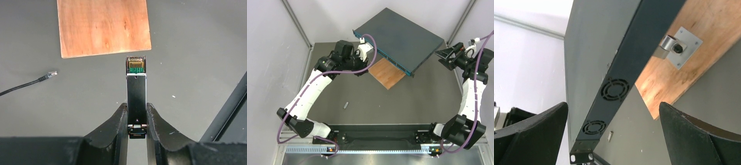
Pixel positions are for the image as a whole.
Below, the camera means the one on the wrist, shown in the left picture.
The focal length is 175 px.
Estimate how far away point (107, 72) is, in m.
0.438
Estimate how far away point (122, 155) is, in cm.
8.0
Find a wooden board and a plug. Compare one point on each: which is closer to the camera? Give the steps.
Wooden board: pixel (102, 15), depth ≈ 43.3 cm
Plug: pixel (136, 87), depth ≈ 12.4 cm
Depths: 12.4 < 43.3
Closer to the camera: plug
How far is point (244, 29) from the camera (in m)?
0.461
